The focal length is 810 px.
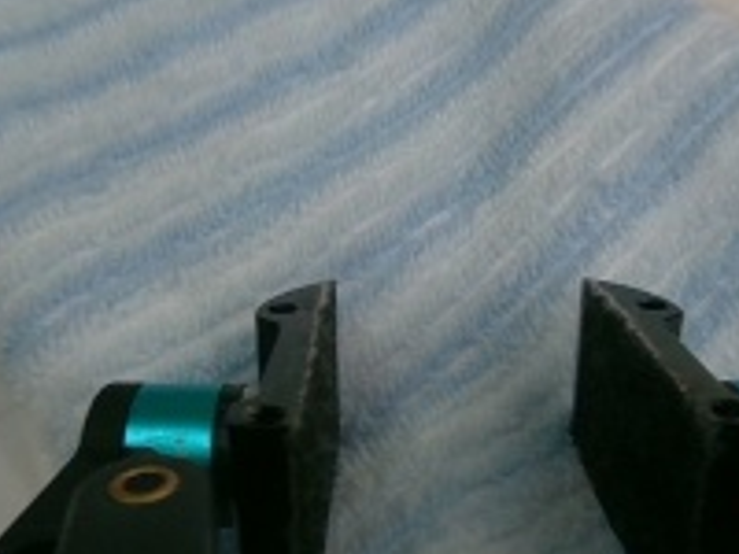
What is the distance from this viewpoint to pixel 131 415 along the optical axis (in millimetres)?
78

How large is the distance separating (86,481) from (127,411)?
13 mm

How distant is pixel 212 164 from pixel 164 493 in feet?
0.331

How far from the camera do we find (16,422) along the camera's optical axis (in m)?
0.127

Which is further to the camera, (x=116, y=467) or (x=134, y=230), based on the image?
(x=134, y=230)

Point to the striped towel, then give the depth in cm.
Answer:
(205, 138), 16.1 cm

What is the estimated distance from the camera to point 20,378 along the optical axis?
12.9 centimetres

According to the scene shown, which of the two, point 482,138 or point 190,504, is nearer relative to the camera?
point 190,504

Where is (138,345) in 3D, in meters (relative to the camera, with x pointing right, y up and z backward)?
(-0.037, -0.011, -0.128)

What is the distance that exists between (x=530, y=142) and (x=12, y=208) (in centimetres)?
9.9

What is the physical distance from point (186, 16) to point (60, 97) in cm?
3.5

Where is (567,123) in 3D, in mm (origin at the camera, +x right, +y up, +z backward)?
(40, 31, -164)

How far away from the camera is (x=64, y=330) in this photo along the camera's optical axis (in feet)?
0.435

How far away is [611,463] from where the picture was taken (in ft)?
0.297

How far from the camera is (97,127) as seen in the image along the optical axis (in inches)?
6.39

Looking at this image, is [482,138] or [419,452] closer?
[419,452]

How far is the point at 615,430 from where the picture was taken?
0.293 feet

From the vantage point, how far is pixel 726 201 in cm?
15.2
